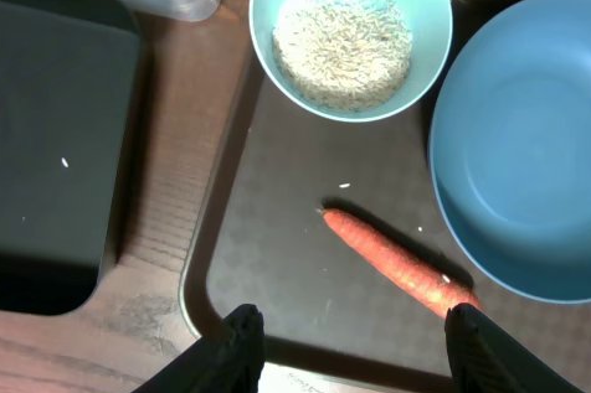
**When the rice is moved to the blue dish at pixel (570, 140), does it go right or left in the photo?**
right

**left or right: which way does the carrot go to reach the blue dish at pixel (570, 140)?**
right

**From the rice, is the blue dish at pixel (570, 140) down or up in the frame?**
down

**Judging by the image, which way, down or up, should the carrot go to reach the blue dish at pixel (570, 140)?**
up

